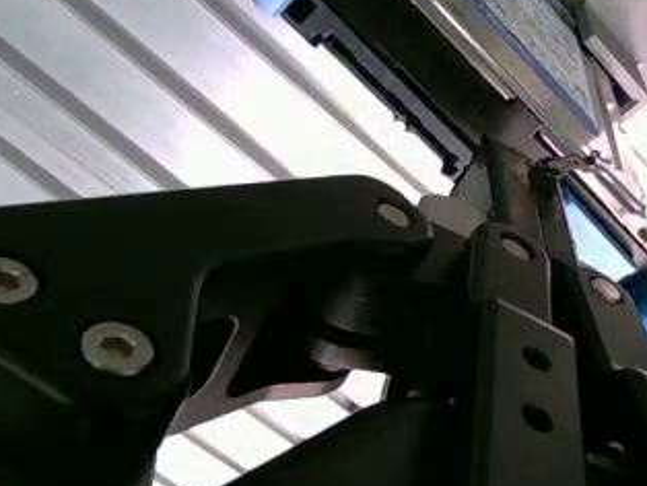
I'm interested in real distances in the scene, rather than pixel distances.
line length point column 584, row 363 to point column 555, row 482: 3.4cm.
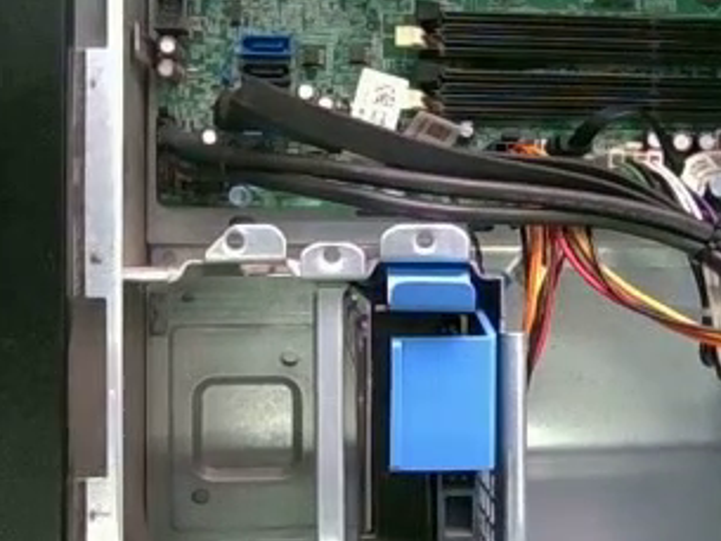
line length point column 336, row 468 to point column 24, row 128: 8.5cm.
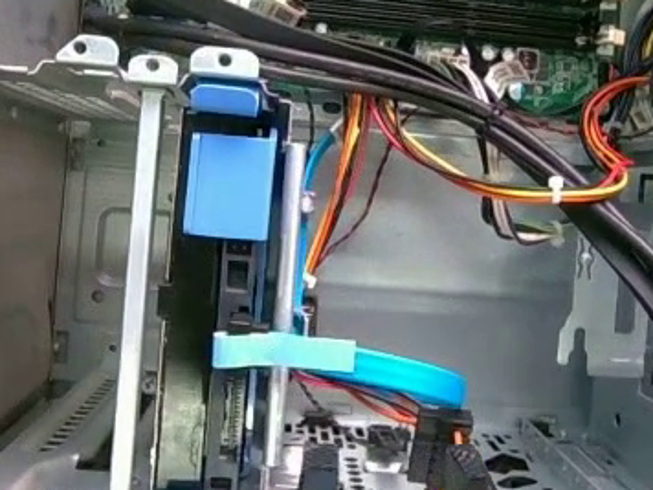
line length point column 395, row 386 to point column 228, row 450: 4.8cm.
